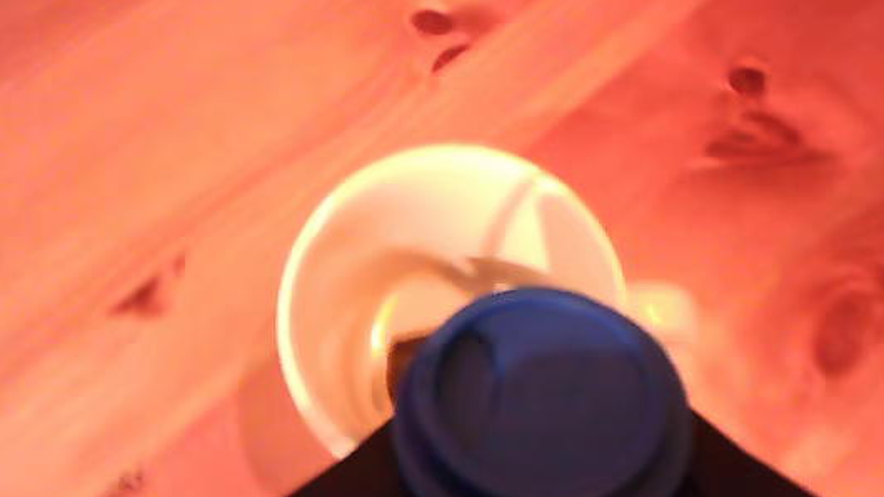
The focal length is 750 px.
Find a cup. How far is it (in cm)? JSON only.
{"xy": [436, 227], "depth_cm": 21.1}
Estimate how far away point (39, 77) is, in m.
0.273
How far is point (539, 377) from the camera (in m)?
0.086
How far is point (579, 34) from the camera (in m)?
0.306
